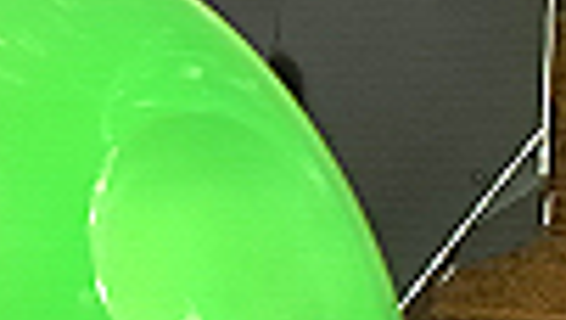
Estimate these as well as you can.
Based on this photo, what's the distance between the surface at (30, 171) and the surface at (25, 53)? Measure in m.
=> 0.042 metres
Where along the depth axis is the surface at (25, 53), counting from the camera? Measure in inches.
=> 6.4 inches
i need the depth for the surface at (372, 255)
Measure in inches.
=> 4.6 inches
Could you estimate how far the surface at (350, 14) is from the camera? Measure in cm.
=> 44.2 centimetres
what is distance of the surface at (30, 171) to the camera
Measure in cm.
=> 18.2 centimetres
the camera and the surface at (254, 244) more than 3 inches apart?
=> yes
